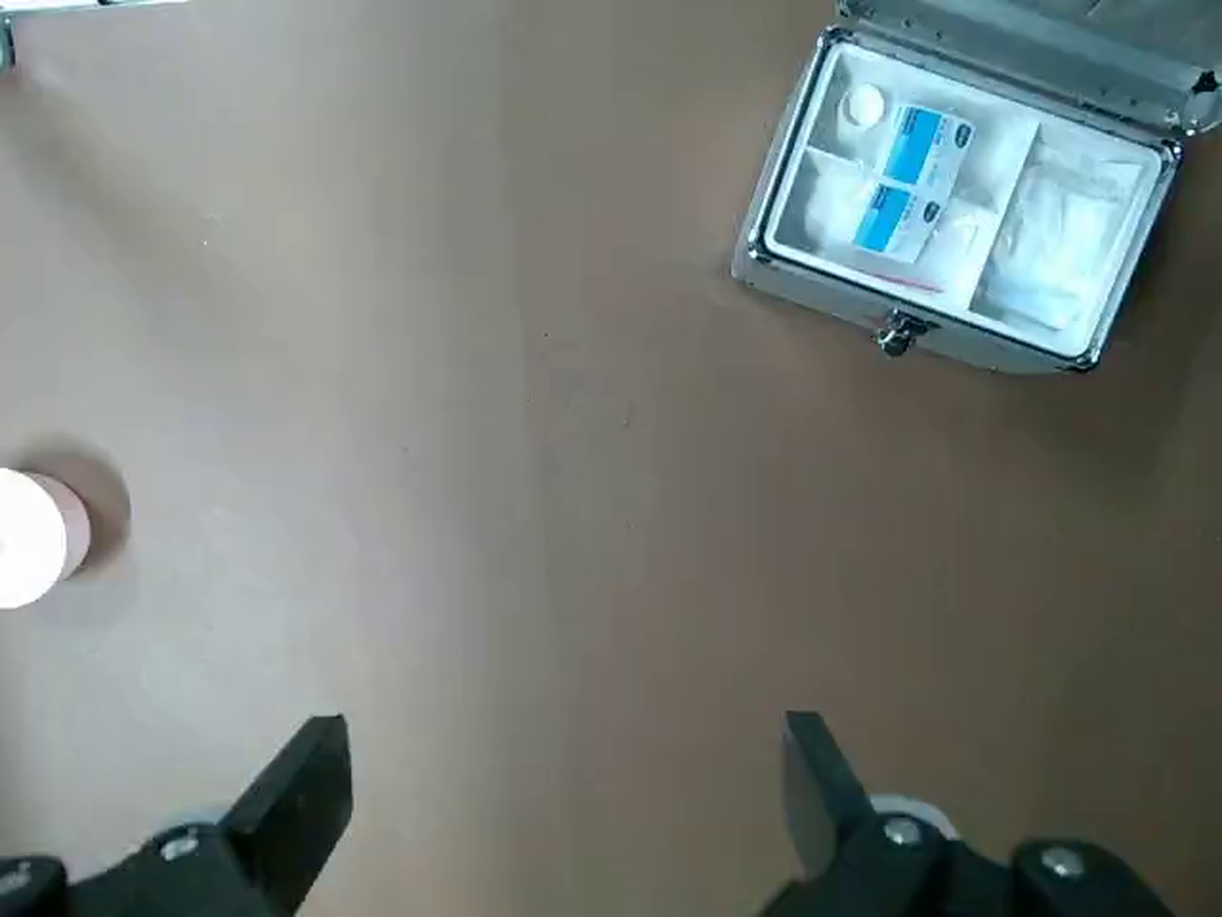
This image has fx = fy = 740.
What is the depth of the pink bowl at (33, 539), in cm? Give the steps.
Physical size: about 9.9 cm
Edges: (45, 476), (45, 593)
Apparent size = 593 - 476 = 117 px
Distance = focal length * physical size / apparent size = 740 * 9.9 / 117 = 62.6 cm
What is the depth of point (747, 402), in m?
0.62
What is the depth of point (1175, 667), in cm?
62.2
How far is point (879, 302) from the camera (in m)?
0.50
